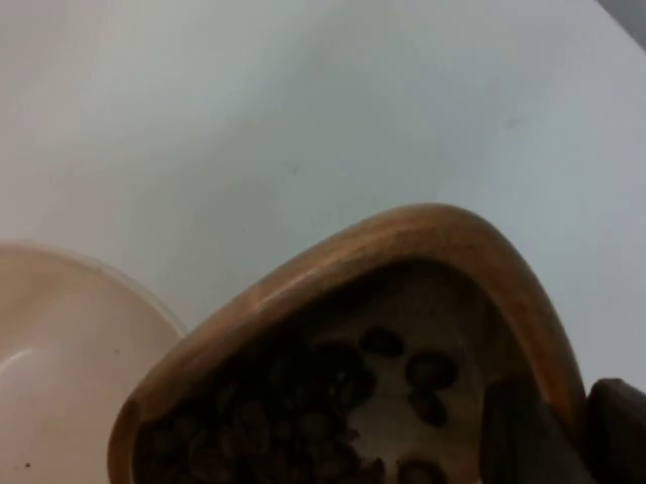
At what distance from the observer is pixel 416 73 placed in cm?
38.3

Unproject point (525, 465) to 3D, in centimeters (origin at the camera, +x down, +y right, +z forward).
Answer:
(2.9, 2.8, 8.7)

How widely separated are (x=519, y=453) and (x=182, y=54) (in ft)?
1.048

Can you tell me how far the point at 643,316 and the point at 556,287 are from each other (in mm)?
65

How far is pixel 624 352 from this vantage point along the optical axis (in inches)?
15.92

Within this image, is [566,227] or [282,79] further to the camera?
[566,227]

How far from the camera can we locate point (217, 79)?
1.172ft

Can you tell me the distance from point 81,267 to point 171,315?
0.176 feet

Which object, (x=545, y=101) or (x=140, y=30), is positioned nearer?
(x=140, y=30)

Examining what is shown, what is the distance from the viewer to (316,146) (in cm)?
36.7

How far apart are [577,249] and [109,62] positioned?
30.7 centimetres

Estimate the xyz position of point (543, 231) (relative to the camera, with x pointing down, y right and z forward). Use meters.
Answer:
(-0.018, 0.142, 0.396)

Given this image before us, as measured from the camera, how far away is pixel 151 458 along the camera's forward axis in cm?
12.1

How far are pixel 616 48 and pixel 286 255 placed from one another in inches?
10.38

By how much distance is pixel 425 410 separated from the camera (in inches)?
4.97

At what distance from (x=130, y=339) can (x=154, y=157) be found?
0.334 feet

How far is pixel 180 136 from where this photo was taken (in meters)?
0.351

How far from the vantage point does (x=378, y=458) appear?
0.426 ft

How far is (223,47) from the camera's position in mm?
359

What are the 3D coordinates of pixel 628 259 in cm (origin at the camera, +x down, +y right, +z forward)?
(0.0, 20.1, 40.9)

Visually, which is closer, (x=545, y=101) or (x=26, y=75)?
(x=26, y=75)
